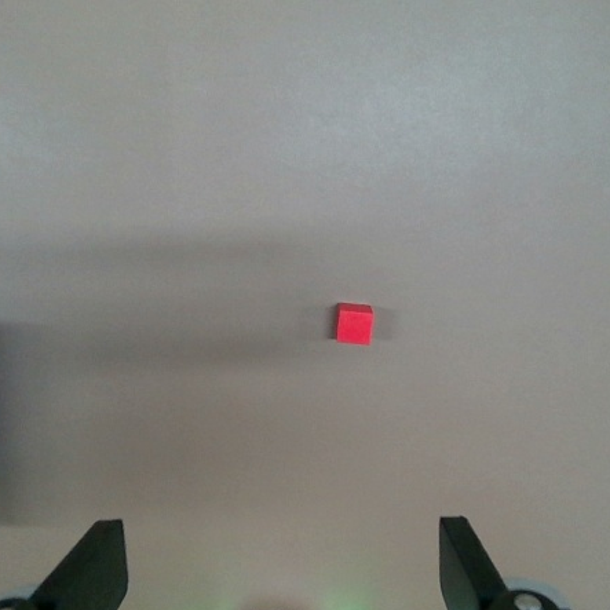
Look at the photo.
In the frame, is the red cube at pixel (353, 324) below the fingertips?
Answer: No.
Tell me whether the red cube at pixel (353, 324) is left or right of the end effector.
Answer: Pretty sure it's right.
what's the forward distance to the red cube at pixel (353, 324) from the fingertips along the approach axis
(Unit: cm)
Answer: The red cube at pixel (353, 324): 39 cm.
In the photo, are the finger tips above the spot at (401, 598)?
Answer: Yes.
